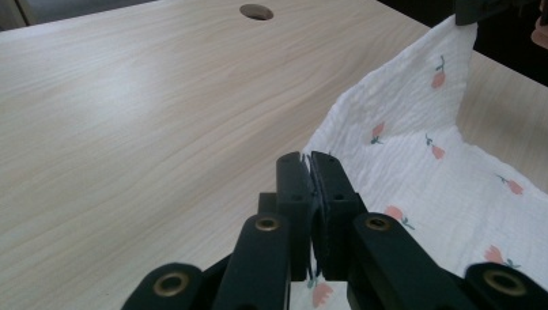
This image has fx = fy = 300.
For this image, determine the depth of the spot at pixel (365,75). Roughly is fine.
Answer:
37 cm
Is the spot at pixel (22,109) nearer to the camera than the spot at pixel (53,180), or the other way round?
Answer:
The spot at pixel (53,180)
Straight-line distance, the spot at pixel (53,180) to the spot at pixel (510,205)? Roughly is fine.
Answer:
38 cm
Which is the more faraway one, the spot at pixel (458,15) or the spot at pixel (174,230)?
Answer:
The spot at pixel (458,15)
